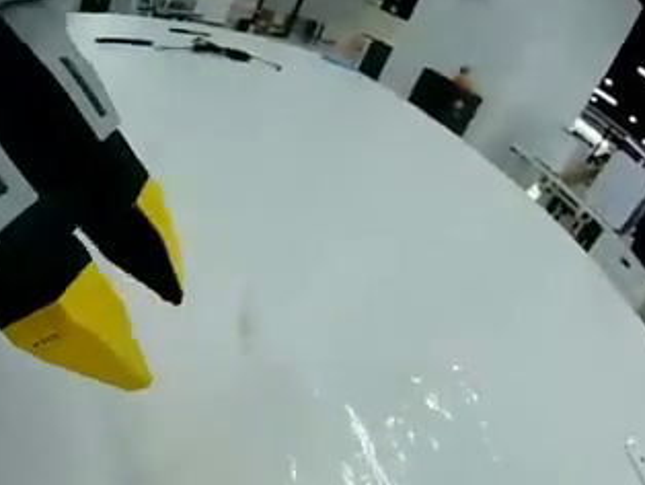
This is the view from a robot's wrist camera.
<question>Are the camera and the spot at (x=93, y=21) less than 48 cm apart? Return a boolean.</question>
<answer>False</answer>
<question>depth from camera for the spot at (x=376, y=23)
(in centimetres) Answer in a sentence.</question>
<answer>From the lens, the spot at (x=376, y=23) is about 490.7 cm away.</answer>
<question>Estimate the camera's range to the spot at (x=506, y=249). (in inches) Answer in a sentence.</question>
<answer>From where the picture was taken, the spot at (x=506, y=249) is about 24.1 in away.</answer>
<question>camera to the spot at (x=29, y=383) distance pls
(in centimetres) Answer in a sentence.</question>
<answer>The range from the camera to the spot at (x=29, y=383) is 16.1 cm.</answer>
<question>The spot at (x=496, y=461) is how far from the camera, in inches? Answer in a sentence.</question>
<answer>In camera coordinates, the spot at (x=496, y=461) has a depth of 9.8 in.</answer>
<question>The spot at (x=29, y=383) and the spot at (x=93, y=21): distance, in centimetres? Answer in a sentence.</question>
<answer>The straight-line distance between the spot at (x=29, y=383) and the spot at (x=93, y=21) is 120.6 cm.</answer>
